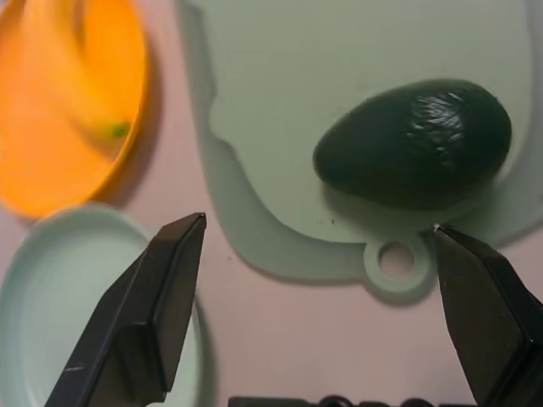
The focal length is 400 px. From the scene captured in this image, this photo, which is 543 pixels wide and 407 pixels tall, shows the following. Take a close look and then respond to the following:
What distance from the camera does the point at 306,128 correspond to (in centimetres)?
24.7

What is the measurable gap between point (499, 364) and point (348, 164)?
4.31 inches

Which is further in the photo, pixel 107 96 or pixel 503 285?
pixel 107 96

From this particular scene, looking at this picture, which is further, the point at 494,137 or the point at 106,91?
the point at 106,91

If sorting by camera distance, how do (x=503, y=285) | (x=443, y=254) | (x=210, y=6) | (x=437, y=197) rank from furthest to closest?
1. (x=210, y=6)
2. (x=437, y=197)
3. (x=443, y=254)
4. (x=503, y=285)

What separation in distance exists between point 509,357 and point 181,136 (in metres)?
0.26

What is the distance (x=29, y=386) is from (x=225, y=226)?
21.4 centimetres

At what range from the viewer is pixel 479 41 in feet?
0.67

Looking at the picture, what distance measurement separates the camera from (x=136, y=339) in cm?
8.0

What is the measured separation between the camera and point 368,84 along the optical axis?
0.23 meters

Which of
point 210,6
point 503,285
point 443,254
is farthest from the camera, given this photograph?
point 210,6

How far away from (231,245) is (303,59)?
0.420 ft

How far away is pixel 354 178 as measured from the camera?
178mm

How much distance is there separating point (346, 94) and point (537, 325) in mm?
183

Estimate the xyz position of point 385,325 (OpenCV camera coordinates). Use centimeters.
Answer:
(6.3, 6.7, 21.8)

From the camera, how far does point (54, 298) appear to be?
1.060ft

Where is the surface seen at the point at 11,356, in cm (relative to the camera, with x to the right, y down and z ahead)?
(-21.1, 12.5, 32.7)

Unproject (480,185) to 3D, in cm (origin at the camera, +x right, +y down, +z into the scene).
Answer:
(8.4, -0.7, 15.8)

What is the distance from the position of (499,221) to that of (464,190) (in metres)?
0.06

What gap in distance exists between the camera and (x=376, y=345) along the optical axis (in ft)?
0.72

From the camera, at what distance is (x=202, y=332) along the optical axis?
0.27 m

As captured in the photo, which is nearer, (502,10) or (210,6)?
(502,10)

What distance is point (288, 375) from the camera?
0.24m
